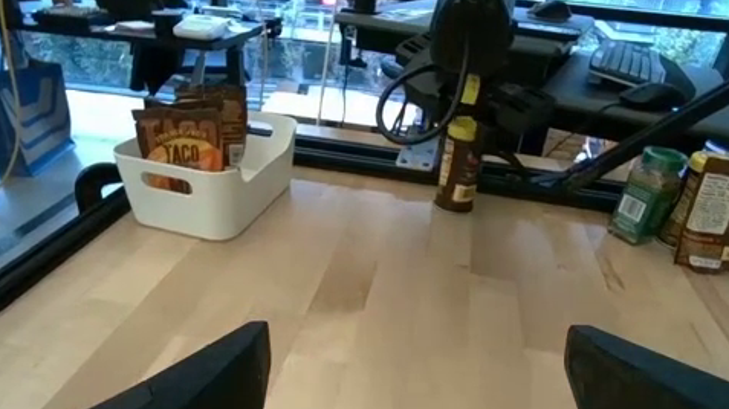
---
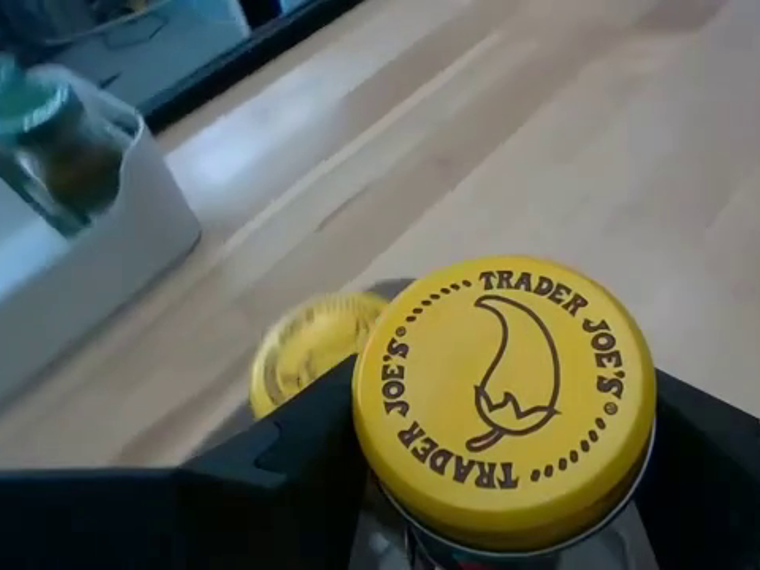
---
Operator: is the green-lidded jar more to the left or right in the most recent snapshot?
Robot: left
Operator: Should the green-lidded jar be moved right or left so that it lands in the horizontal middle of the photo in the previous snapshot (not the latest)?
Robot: left
